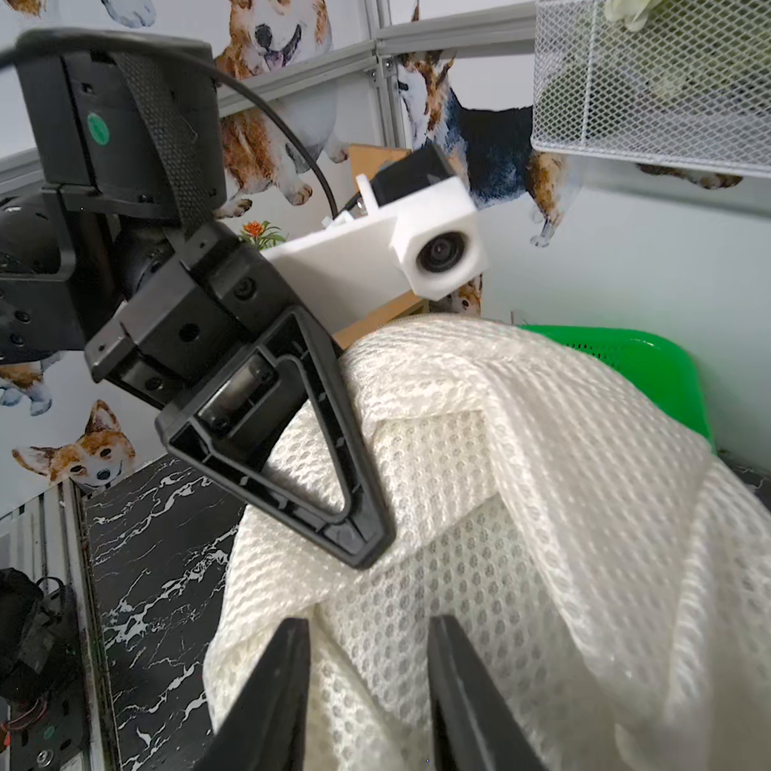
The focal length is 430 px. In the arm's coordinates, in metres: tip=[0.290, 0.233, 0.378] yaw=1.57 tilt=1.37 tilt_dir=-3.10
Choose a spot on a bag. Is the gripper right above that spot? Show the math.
Bag: pixel (539, 533)
Spot straight below the gripper: (388, 678)
Offset right in the image: about 0.040 m
Offset up in the image: about 0.019 m
Image right, in the arm's axes = (cos(yaw), sin(yaw)) = (cos(1.57), sin(1.57)) = (0.001, 1.000)
Image up, in the arm's axes = (-sin(yaw), cos(yaw)) = (-1.000, 0.001)
Move = offset right * image right + offset up * image up = 0.040 * (0.001, 1.000) + 0.019 * (-1.000, 0.001) = (-0.019, 0.040) m
Target = tip + move = (0.290, 0.233) + (-0.019, 0.040) = (0.271, 0.273) m
Length of the move = sqrt((-0.019)^2 + 0.040^2) = 0.044 m
Lined up (within 0.02 m)? 0.044 >= 0.02, so no
